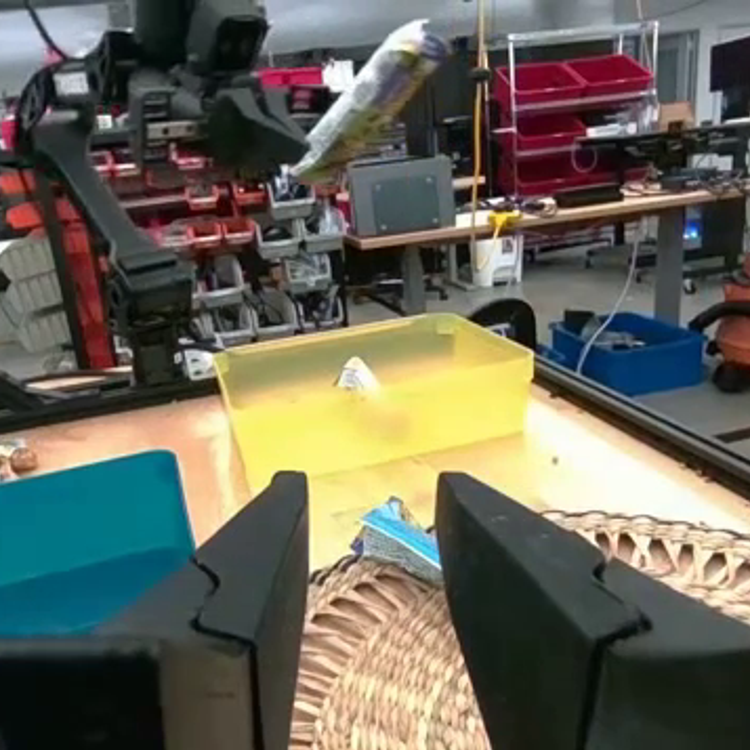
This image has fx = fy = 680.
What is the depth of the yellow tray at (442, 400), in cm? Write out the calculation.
True size ≈ 24.3 cm
Opposite edges: (232, 422), (532, 356)
Size in pixels = √((532 − 232)² + (422 − 356)²) = 307 px
Distance = focal length × true size / size in pixels = 680 × 24.3 / 307 = 53.8 cm
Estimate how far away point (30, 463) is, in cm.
61.9
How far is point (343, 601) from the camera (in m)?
0.376
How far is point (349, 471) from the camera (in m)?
0.538
